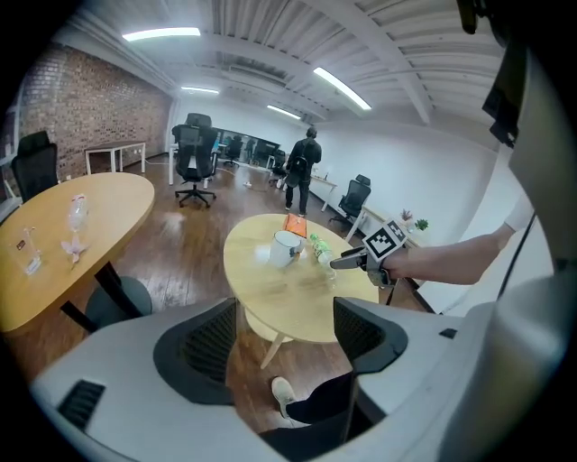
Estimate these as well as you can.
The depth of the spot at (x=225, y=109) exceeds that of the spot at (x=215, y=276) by 108 inches.
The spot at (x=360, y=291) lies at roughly 16 inches from the camera.
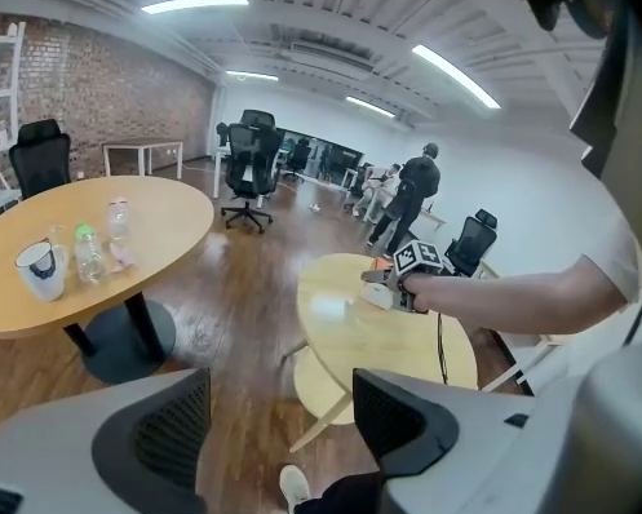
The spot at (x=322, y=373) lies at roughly 30 inches from the camera.
